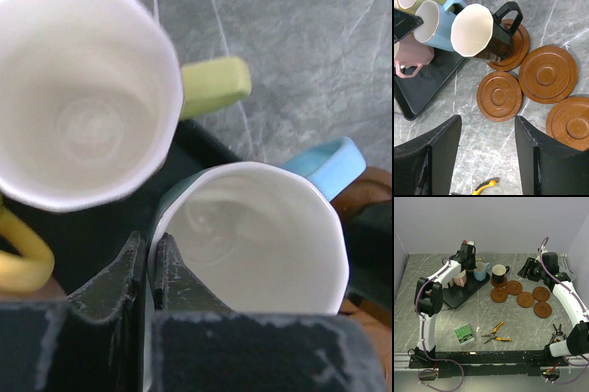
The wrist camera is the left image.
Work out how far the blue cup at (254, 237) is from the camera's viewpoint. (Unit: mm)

182 millimeters.

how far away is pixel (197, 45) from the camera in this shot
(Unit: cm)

24.5 centimeters.

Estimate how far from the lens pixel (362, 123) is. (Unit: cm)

27.7 centimeters.

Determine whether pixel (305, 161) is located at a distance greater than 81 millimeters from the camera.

Yes.

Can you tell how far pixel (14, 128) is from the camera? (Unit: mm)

134 millimeters.

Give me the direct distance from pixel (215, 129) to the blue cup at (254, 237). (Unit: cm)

9.8 centimeters.

